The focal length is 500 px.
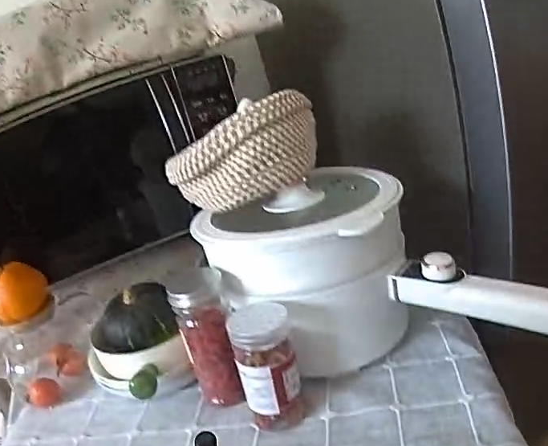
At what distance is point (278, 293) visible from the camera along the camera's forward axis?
1.564ft

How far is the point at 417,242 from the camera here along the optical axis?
72.8cm

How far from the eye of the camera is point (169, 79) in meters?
0.660

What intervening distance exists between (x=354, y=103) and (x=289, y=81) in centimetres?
20.1

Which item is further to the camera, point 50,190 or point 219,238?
point 50,190

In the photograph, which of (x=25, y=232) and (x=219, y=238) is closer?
(x=219, y=238)

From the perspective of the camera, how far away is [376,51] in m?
0.661

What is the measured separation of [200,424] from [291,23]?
674 mm

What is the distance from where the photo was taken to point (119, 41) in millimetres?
606

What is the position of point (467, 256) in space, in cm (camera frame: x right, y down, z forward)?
(25.7, 3.1, 62.8)

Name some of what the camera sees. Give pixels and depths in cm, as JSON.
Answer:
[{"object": "green squash", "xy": [133, 333], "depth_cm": 54.8}, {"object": "long handle", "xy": [509, 305], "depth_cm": 42.0}, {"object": "microwave", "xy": [81, 180], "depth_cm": 64.9}]

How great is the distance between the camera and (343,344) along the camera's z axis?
0.499m

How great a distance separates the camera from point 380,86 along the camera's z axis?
0.686m

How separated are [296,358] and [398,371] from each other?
0.115 m

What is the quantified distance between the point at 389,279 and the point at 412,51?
0.307 metres

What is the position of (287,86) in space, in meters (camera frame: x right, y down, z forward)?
(0.031, -0.267, 0.936)

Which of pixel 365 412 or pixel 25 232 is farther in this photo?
pixel 25 232

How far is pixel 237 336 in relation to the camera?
43.5cm
